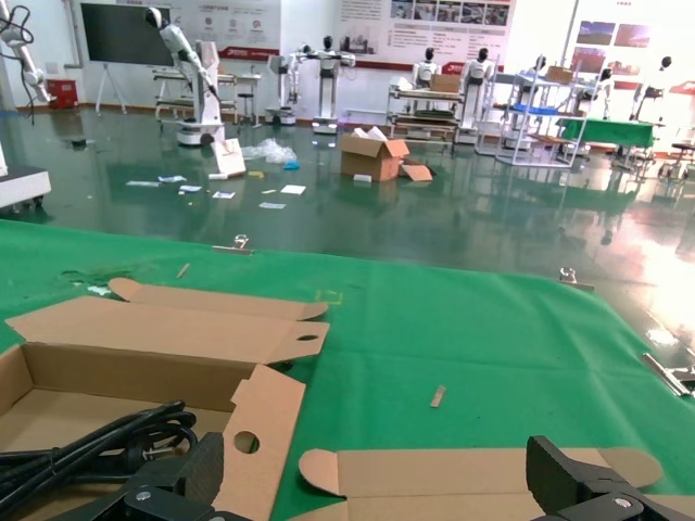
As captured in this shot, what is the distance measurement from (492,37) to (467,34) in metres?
0.310

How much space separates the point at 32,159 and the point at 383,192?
3224 mm

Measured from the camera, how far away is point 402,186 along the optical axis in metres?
4.065

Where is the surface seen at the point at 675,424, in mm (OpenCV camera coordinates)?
(333, 165, 429)

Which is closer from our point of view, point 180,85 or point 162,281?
point 162,281

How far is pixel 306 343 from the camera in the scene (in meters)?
0.447

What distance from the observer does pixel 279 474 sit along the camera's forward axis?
0.983ft

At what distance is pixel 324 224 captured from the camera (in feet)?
10.113

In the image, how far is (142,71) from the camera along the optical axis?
5.603m

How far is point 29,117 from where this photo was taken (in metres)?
5.257

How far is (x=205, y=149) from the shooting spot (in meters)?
4.637

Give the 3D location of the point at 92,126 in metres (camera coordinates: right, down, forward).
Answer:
(-3.142, -1.676, 5.151)

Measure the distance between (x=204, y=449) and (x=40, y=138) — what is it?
564.6 centimetres

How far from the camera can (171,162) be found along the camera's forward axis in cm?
415.5

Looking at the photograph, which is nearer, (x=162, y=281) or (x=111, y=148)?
(x=162, y=281)

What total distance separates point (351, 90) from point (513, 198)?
2908mm

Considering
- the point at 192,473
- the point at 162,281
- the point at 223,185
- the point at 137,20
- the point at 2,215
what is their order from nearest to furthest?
the point at 192,473, the point at 162,281, the point at 2,215, the point at 223,185, the point at 137,20

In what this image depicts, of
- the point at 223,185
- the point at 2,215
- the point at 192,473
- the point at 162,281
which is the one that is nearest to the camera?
the point at 192,473

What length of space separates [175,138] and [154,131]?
40.3 centimetres

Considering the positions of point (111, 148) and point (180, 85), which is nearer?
point (111, 148)

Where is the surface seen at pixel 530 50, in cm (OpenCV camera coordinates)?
(221.6, -261.4, 516.9)

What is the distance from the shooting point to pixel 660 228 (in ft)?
11.111

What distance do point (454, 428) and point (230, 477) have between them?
221mm
